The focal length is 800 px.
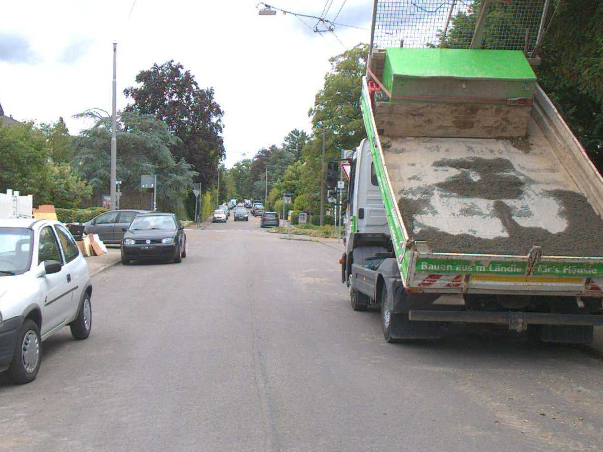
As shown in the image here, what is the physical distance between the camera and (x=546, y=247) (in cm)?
868

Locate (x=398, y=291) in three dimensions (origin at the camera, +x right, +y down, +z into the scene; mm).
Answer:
(1089, 691, 9044)

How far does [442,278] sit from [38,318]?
13.0 feet

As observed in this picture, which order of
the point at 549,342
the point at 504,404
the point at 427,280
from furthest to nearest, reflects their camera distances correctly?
the point at 549,342
the point at 427,280
the point at 504,404

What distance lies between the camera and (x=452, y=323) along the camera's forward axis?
9368 millimetres

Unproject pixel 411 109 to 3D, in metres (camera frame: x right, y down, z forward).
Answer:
(1.42, -1.46, 10.46)

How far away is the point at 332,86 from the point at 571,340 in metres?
64.9

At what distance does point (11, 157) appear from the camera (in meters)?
20.9

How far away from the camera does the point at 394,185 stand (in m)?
8.88

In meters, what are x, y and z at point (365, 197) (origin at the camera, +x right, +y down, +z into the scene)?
(0.98, -0.43, 12.40)

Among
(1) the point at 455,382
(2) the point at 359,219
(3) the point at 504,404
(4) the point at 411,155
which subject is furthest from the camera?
(2) the point at 359,219

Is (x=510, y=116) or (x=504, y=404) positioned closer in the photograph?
(x=504, y=404)

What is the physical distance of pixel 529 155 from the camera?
10.5 meters

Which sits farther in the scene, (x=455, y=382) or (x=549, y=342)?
(x=549, y=342)

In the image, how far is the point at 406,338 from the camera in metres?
9.10

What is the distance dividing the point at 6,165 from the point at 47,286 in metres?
14.7

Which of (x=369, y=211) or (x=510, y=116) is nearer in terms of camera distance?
(x=510, y=116)

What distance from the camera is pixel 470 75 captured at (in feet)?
33.9

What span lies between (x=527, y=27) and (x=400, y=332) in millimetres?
5310

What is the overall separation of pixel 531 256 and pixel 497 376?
3.79ft

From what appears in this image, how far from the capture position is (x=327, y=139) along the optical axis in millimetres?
76418

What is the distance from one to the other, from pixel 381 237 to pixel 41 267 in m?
6.02

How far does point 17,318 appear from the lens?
685cm
